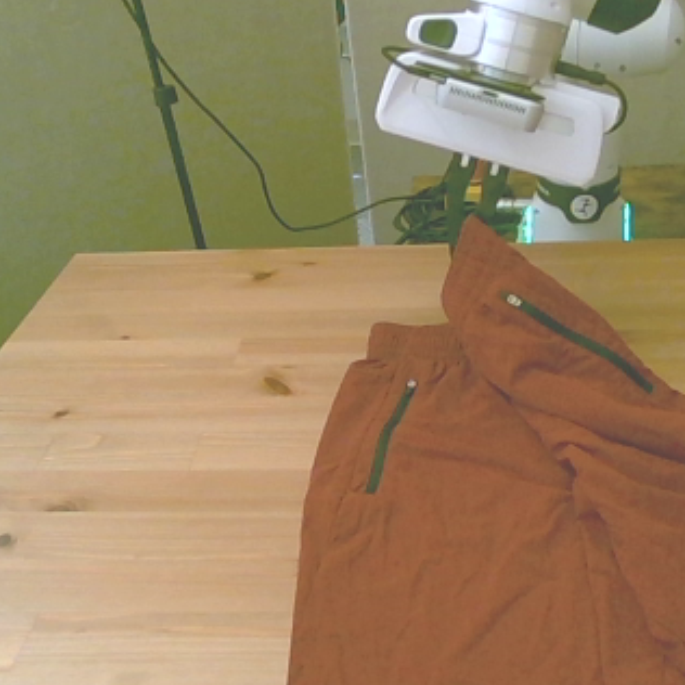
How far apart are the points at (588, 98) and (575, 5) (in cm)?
11.0
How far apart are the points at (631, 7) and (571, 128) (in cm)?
13.3
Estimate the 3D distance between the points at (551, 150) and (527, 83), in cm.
6.0
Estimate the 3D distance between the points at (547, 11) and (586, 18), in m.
0.112
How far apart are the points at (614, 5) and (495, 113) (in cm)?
15.0
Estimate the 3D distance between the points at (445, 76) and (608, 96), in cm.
14.0
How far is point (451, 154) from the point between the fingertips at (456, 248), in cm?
9.0
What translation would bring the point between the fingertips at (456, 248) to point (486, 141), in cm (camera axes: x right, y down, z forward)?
2.6, -8.9, -5.7
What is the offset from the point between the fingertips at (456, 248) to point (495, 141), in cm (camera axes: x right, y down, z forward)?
3.4, -8.9, -5.8
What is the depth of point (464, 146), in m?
0.751
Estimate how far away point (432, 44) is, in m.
0.713
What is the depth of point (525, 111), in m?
0.733
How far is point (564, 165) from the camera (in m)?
0.739
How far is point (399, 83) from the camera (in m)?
0.742
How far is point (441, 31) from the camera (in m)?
0.708
